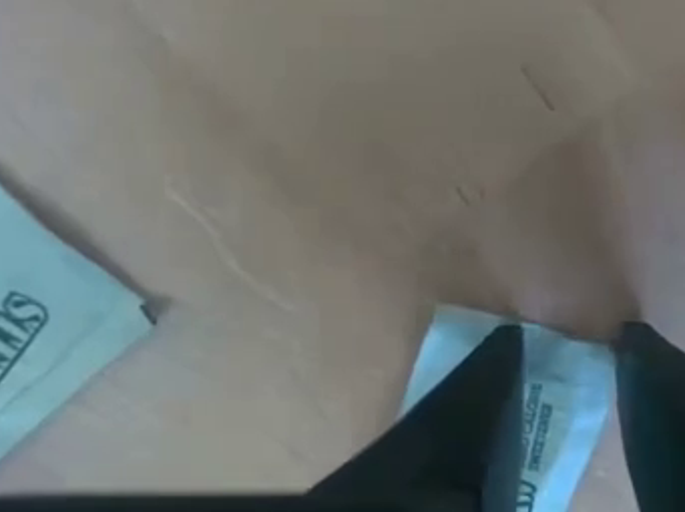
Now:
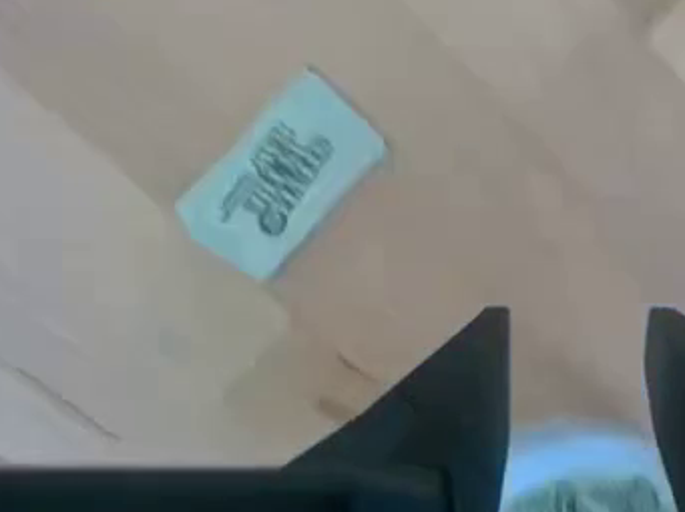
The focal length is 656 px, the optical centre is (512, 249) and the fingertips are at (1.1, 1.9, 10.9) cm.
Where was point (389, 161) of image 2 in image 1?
[164, 332]
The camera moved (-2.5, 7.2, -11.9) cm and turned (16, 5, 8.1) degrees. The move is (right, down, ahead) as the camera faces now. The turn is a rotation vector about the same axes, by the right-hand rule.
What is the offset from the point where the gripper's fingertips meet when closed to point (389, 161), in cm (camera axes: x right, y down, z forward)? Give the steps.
Same point in image 1: (164, 332)
Lens distortion: small
Without the rotation = (164, 332) rotated by (-16, -5, -8.1) degrees = (81, 603)
Shift in y = 603 - 161 = 442 px
Pixels from centre = 603 - 249 = 354 px
Depth = (focal length × move down - pixels from centre × move ahead) / shift = (656 × 7.2 - 354 × (-11.9)) / 442 = (4723.2 - (-4212.6)) / 442 = 8935.8 / 442 = 20.2 cm
Right of the camera = (x - centre x) × depth / focal length = (389 - 512) × 20.2 / 656 = -3.8 cm
Down from the camera = (y - centre y) × depth / focal length = (161 - 249) × 20.2 / 656 = -2.7 cm
Offset = (right, down, depth) - fingertips = (-3.8, -2.7, 20.2) - (1.1, 1.9, 10.9) = (-4.9, -4.6, 9.3) cm
Between the fingers? no
